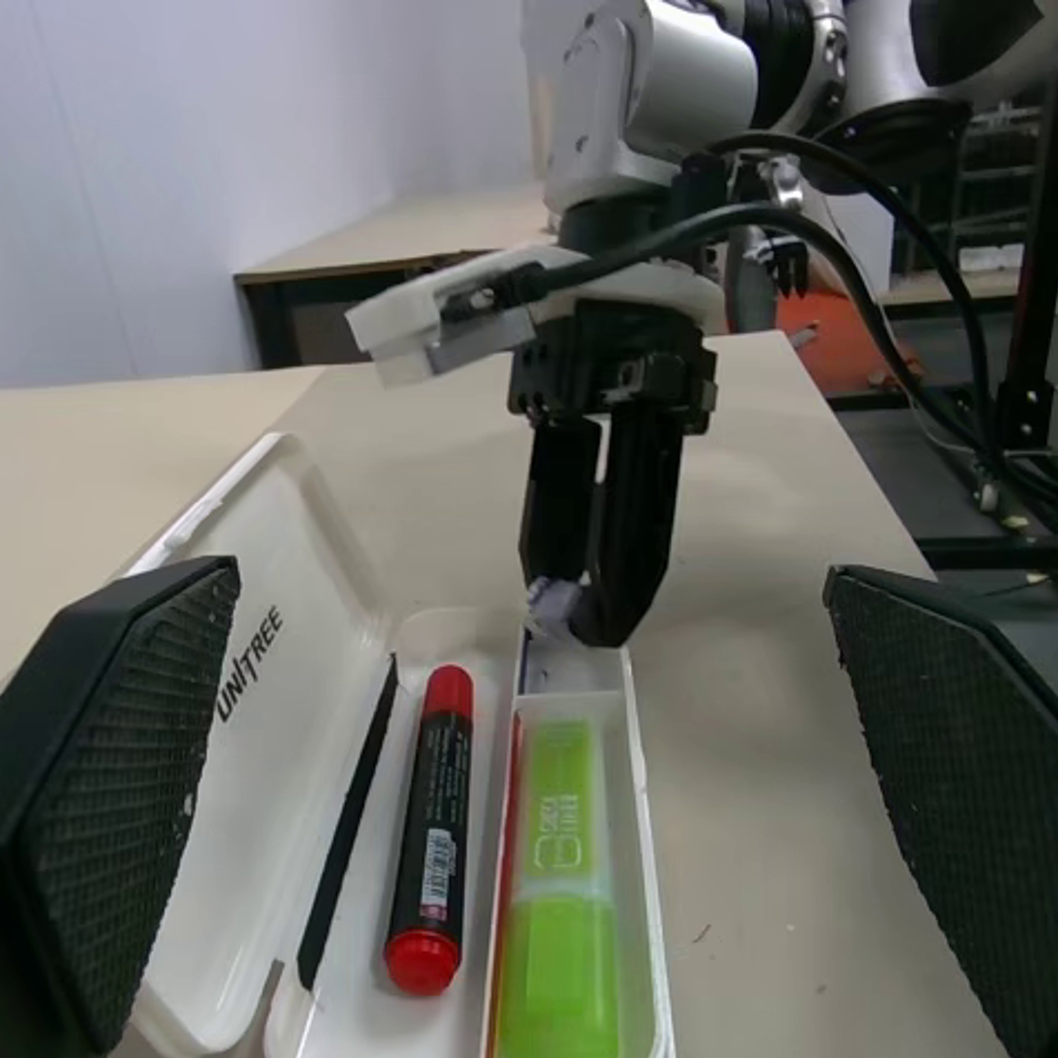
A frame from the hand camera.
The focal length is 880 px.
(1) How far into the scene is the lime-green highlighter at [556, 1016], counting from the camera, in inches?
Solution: about 7.1 in
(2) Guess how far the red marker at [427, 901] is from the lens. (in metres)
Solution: about 0.208 m
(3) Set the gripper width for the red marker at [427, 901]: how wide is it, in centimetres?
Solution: about 1.6 cm
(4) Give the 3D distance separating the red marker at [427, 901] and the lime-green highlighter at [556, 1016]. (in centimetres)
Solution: about 4.2 cm
